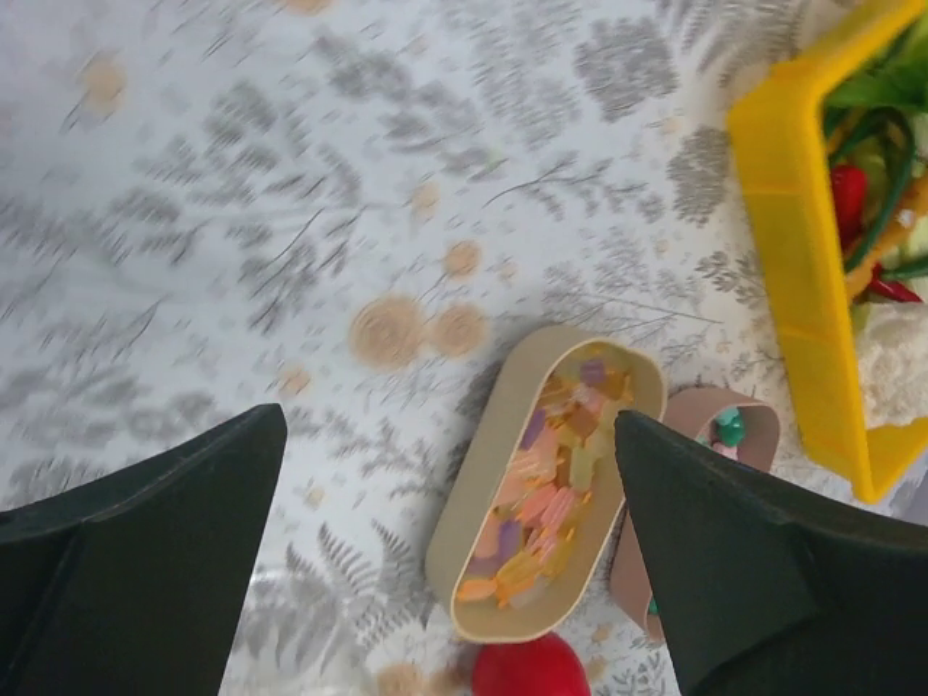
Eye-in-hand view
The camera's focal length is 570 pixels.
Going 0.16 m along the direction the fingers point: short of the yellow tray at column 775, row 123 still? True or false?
true
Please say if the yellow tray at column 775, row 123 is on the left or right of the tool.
right
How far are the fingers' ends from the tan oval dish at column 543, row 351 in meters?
0.163
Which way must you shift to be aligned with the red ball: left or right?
right
